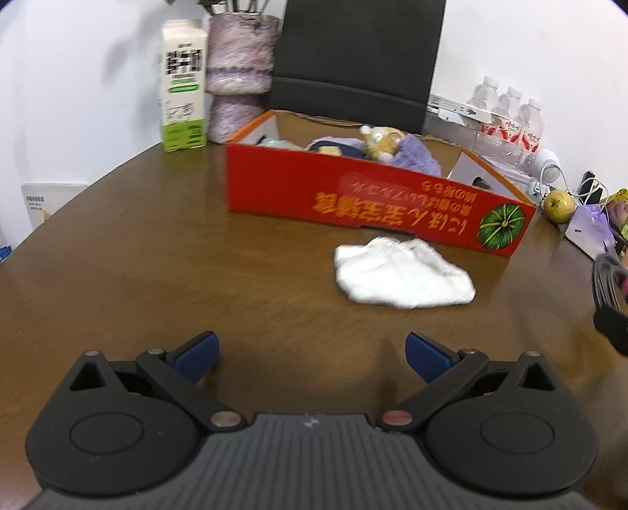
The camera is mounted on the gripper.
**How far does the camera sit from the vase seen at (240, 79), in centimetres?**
About 39.0 cm

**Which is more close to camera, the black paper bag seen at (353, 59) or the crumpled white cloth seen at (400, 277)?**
The crumpled white cloth

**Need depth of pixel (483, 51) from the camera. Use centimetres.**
About 40.4 cm

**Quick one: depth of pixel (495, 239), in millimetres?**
About 273 mm

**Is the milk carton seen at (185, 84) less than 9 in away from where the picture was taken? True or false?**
False

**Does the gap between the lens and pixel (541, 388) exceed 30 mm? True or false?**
True

